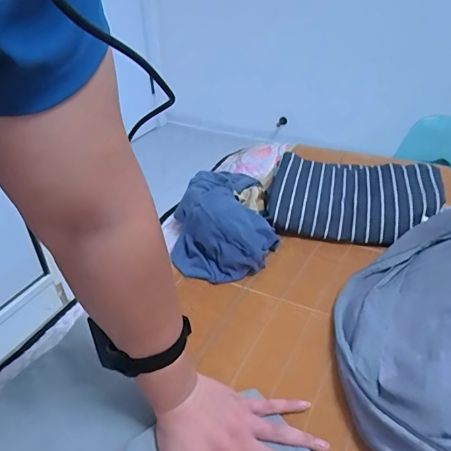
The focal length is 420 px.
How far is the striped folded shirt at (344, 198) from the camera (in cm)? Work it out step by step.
Edges: (266, 194), (442, 207)
True span ≈ 35.0 cm
Span in pixels = sqrt((442 - 266)^2 + (207 - 194)^2) = 176 px
Distance = focal length * true span / span in pixels = 420 * 35.0 / 176 = 83.5 cm
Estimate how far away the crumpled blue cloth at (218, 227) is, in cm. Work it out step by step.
Edges: (223, 171), (223, 283)
True span ≈ 20.8 cm
Span in pixels = 283 - 171 = 112 px
Distance = focal length * true span / span in pixels = 420 * 20.8 / 112 = 78.0 cm
